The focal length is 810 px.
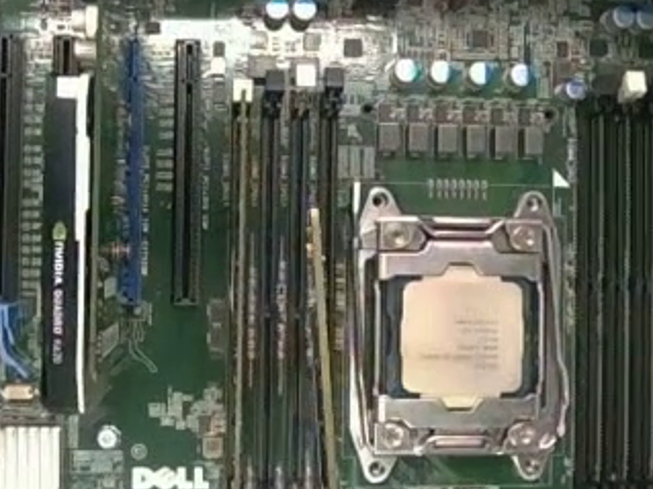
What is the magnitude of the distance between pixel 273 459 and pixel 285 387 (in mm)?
25

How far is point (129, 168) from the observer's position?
26.8cm

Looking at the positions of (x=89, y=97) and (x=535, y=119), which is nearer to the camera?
(x=89, y=97)

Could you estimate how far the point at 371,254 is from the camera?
0.285 metres

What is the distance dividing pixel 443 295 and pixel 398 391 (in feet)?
0.121

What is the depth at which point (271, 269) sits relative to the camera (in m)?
0.281

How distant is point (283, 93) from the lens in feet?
0.873

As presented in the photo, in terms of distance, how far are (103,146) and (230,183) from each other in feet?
0.245

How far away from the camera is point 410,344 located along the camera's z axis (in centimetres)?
28.2

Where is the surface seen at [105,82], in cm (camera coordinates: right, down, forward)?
(-5.8, -4.3, 21.0)

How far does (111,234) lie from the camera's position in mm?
228

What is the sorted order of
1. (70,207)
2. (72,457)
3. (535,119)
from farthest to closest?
(535,119), (72,457), (70,207)

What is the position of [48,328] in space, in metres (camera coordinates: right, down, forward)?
(-0.072, 0.022, 0.206)

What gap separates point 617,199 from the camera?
29.7 cm

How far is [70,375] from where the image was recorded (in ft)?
0.678

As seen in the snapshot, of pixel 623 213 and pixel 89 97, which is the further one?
pixel 623 213

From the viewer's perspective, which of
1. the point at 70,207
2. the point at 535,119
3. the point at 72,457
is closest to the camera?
the point at 70,207

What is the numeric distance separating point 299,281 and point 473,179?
7.2 centimetres

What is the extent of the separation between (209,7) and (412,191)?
0.316 feet

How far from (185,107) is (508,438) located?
0.528 ft

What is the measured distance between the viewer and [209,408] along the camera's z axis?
28.0cm

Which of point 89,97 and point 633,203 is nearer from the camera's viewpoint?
point 89,97

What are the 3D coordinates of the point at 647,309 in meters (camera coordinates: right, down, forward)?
(0.116, 0.024, 0.297)
